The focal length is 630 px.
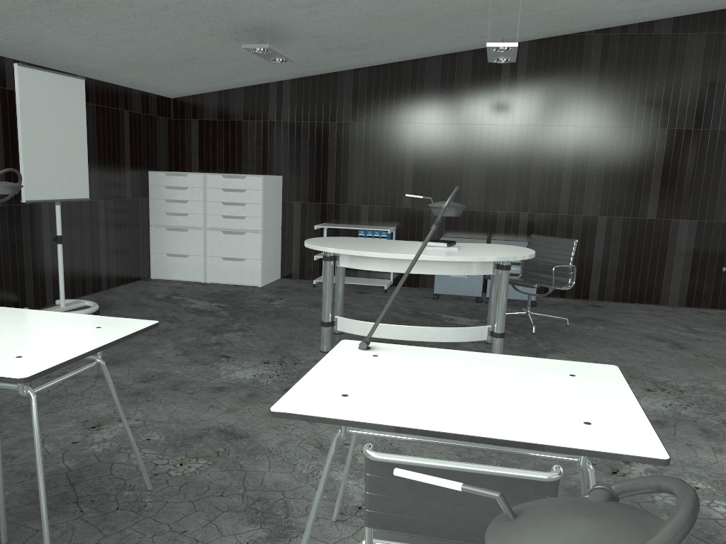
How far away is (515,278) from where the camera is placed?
5.25 m

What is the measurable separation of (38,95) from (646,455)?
4681 millimetres

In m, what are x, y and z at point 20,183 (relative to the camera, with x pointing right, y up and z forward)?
(-1.27, 0.33, 2.34)

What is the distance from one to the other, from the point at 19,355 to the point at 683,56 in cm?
627

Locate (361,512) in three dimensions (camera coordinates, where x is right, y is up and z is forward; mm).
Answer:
(-4, -889, 2322)

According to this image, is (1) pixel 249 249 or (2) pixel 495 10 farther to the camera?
(1) pixel 249 249

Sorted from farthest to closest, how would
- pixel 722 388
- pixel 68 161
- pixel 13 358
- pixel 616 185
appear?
pixel 616 185
pixel 68 161
pixel 722 388
pixel 13 358

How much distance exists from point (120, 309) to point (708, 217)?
5.58m

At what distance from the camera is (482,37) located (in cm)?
592

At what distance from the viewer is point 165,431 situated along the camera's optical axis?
9.65 feet

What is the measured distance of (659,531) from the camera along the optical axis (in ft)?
1.11

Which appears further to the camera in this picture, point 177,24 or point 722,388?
point 177,24

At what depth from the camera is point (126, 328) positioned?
222 centimetres

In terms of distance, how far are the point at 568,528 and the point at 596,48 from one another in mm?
6606

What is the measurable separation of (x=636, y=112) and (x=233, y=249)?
4276mm

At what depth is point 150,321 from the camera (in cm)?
232

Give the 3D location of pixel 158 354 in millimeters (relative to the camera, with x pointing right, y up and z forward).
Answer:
(-1343, -542, 4128)

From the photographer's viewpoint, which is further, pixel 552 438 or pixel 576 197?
pixel 576 197

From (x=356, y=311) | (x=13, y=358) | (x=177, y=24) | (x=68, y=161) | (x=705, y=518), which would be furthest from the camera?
(x=356, y=311)

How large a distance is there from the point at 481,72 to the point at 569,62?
2.81ft

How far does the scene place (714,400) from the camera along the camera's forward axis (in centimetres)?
363

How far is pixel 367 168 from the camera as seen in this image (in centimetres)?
679

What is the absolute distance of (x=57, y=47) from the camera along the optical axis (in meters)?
4.64
